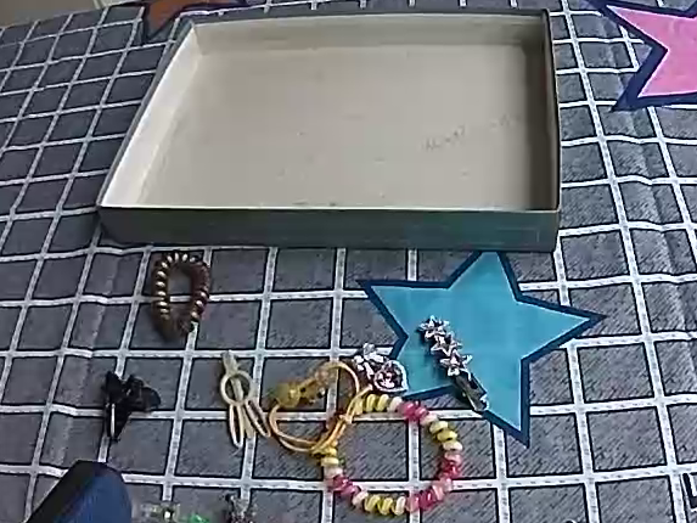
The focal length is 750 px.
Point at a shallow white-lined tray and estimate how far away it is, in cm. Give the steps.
Pixel: (324, 131)
Edges: (130, 130), (556, 130)
Apparent size = 556 - 130 = 426 px
Real size ≈ 29.9 cm
Distance = focal length * real size / apparent size = 750 * 29.9 / 426 = 52.6 cm
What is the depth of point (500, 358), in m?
0.397
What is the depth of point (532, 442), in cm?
36.6
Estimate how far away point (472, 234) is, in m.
0.430
